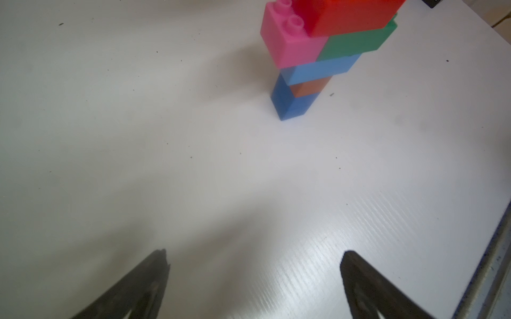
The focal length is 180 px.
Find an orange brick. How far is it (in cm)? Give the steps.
Location: (313, 87)
Edges: (292, 91), (326, 84)
Apparent size = √((326 − 292)² + (91 − 84)²) = 35 px
True size ≈ 3.3 cm
Depth = focal length × true size ÷ apparent size = 180 × 3.3 ÷ 35 = 17.0 cm
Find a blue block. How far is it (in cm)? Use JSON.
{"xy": [297, 74], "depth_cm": 13.1}
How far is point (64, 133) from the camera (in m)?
0.149
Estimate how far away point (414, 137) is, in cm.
22.2
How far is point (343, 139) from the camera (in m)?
0.200
